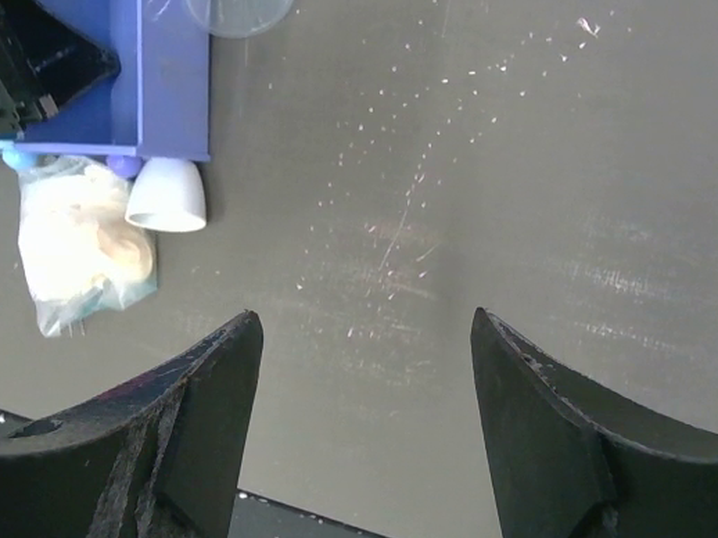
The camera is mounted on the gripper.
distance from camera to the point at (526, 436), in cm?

9.7 centimetres.

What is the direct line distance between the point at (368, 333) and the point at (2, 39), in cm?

23.8 centimetres.

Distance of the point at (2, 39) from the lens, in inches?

10.1 inches.

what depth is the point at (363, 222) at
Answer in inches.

12.7 inches.

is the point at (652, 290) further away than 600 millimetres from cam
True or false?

False.

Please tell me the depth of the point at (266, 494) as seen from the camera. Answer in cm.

34.3 centimetres.

